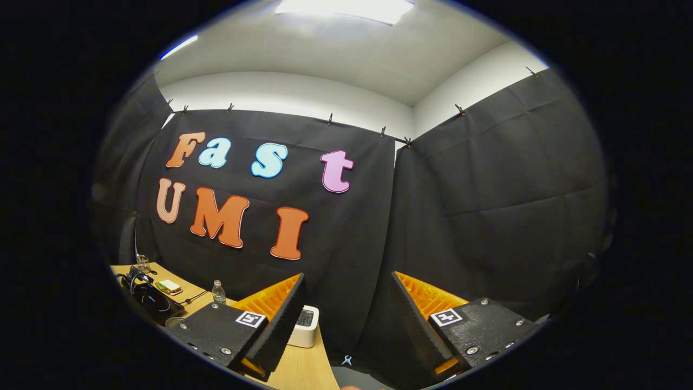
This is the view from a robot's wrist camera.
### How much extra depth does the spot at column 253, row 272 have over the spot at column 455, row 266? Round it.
22 centimetres

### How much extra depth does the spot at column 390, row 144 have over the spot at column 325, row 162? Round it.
13 centimetres

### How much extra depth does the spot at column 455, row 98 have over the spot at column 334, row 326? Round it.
40 centimetres

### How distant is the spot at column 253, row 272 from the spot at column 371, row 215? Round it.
68 centimetres

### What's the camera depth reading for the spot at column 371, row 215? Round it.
84 centimetres

